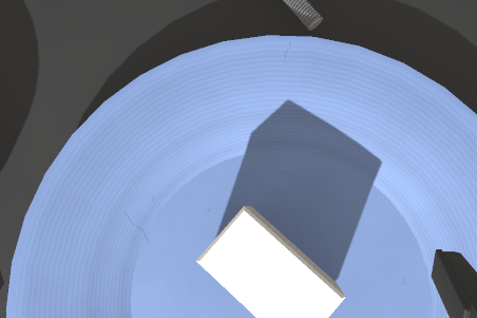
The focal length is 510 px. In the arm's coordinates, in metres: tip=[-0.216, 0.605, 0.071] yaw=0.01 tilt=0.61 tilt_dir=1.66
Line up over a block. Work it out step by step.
Block: at (271, 278)
Where the gripper would land if lowered vertically: (242, 244)
Error right in the image ≈ 0.010 m
Error up in the image ≈ -0.011 m
Image right, in the arm's axes = (cos(yaw), sin(yaw)) = (cos(0.01), sin(0.01)) = (1.000, 0.010)
Image up, in the arm's axes = (-sin(yaw), cos(yaw)) = (-0.010, 1.000)
Move = error right · image right + error up · image up = 0.010 · (1.000, 0.010) + (-0.011) · (-0.010, 1.000) = (0.010, -0.011) m
Goal = tip + move = (-0.216, 0.605) + (0.010, -0.011) = (-0.206, 0.594) m
Distance to move = √(0.010² + (-0.011)²) = 0.015 m
Lined up already (within 0.02 m)? 0.015 < 0.02, so yes
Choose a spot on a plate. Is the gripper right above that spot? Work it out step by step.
Plate: at (321, 182)
Where the gripper would land if lowered vertically: (242, 244)
Error right in the image ≈ 0.030 m
Error up in the image ≈ 0.023 m
Image right, in the arm's axes = (cos(yaw), sin(yaw)) = (cos(0.01), sin(0.01)) = (1.000, 0.010)
Image up, in the arm's axes = (-sin(yaw), cos(yaw)) = (-0.010, 1.000)
Move = error right · image right + error up · image up = 0.030 · (1.000, 0.010) + 0.023 · (-0.010, 1.000) = (0.030, 0.023) m
Goal = tip + move = (-0.216, 0.605) + (0.030, 0.023) = (-0.186, 0.628) m
Distance to move = √(0.030² + 0.023²) = 0.038 m
Lined up (within 0.02 m)? 0.038 ≥ 0.02, so no
